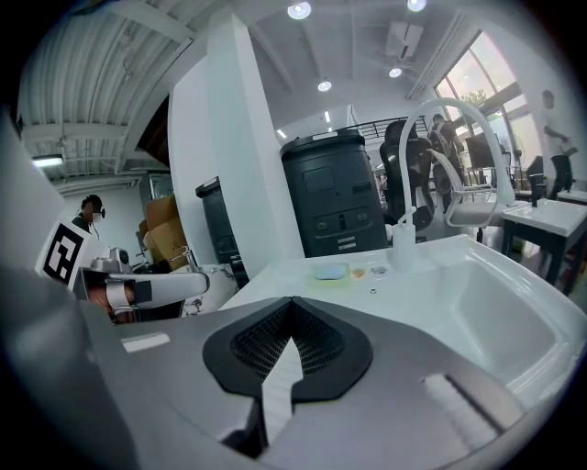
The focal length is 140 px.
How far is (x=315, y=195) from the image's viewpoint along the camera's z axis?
0.722 metres

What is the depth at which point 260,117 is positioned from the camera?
51.1 centimetres

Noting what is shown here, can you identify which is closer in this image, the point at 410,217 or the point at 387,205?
the point at 410,217

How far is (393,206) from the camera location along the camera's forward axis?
0.945 metres

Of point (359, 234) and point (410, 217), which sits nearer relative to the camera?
point (410, 217)

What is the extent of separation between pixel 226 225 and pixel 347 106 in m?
6.261

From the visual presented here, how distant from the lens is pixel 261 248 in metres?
0.530

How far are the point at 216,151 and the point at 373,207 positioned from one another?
830 millimetres

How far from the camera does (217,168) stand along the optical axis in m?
0.507

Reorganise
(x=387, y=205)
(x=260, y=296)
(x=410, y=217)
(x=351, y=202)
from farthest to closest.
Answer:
(x=387, y=205) → (x=351, y=202) → (x=260, y=296) → (x=410, y=217)

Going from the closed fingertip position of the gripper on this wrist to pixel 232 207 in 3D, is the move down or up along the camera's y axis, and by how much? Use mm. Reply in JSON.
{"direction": "up", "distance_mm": 148}

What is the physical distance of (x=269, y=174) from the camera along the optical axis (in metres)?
0.507

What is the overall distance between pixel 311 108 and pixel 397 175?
523.9 centimetres

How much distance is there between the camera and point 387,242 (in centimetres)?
79.1

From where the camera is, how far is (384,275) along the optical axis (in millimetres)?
306

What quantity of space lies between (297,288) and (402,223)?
12.40 inches

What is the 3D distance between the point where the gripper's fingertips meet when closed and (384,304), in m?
0.316

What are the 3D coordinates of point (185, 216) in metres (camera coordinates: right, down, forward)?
(-0.937, -0.132, 1.015)

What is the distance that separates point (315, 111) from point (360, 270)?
6.104 meters

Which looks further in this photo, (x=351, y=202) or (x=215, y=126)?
(x=351, y=202)

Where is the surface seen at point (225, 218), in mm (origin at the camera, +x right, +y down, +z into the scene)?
(-507, -98, 951)

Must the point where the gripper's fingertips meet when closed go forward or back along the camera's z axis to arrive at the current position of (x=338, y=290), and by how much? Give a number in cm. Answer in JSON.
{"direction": "forward", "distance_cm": 22.8}

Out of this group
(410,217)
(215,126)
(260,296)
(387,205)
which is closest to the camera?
(410,217)

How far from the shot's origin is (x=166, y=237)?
99.6cm

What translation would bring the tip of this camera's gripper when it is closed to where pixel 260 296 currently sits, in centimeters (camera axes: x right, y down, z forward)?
(-8.5, 12.6, 25.1)

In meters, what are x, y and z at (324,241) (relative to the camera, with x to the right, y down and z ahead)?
(0.166, 0.058, 0.759)

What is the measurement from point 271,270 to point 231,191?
0.344 m
